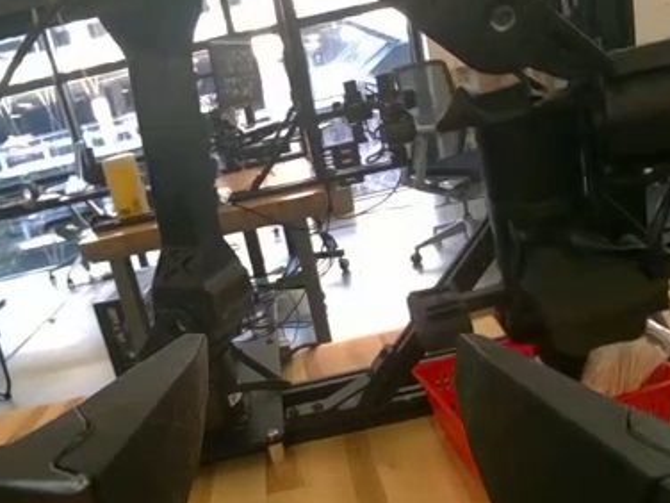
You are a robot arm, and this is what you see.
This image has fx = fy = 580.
point (x=380, y=245) depth estimate - 378.1 cm.
front-most of point (x=25, y=382), point (x=622, y=84) - Point (x=622, y=84).
point (x=364, y=370) farther than point (x=553, y=236) by - 19.9 cm.
nearer to lens (point (x=9, y=198) / point (x=578, y=75)) - Point (x=578, y=75).
line length point (x=364, y=370) to point (x=622, y=84) - 33.3 cm.
